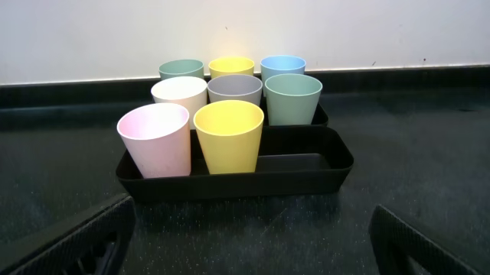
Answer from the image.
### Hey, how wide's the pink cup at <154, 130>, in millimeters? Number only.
67

